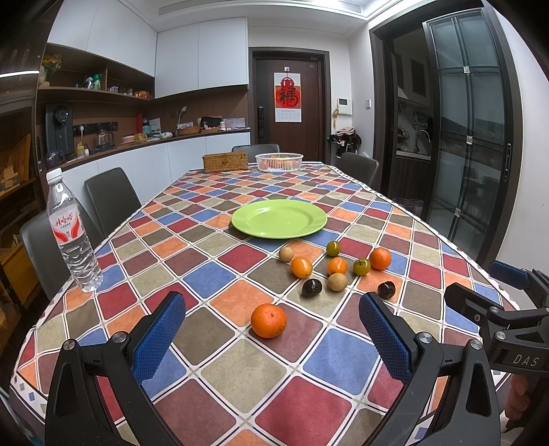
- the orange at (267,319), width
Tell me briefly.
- The estimated width of the orange at (267,319) is 39 mm.
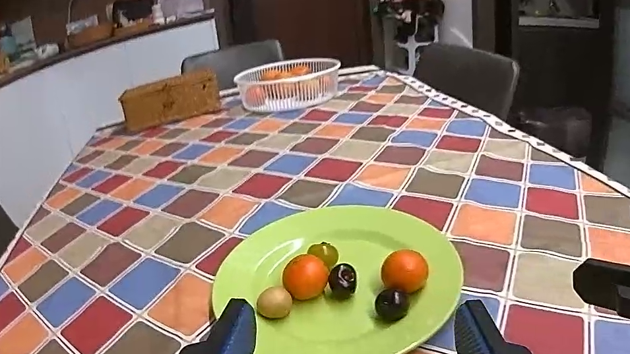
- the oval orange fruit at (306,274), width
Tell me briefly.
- The estimated width of the oval orange fruit at (306,274) is 38 mm.
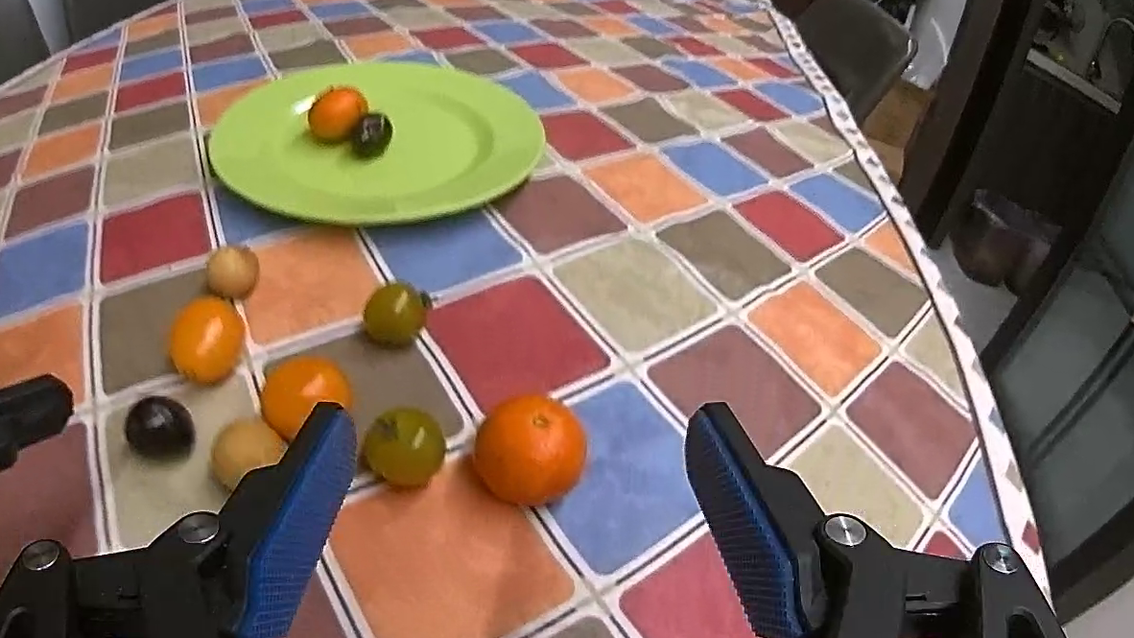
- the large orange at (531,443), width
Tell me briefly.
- The estimated width of the large orange at (531,443) is 37 mm.
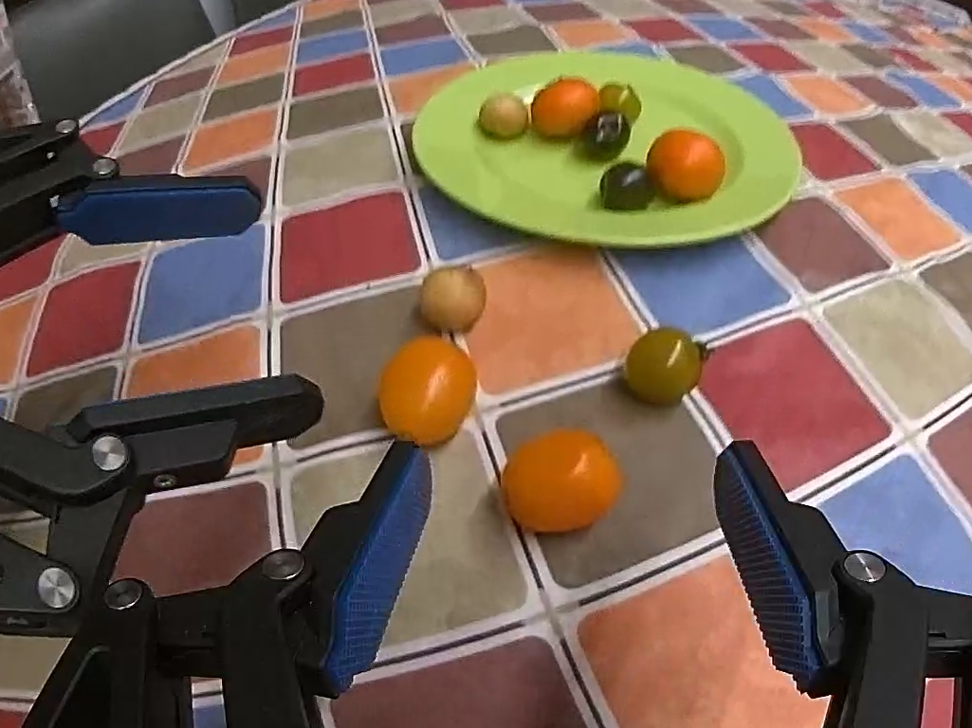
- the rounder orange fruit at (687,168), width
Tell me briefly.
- The estimated width of the rounder orange fruit at (687,168) is 39 mm.
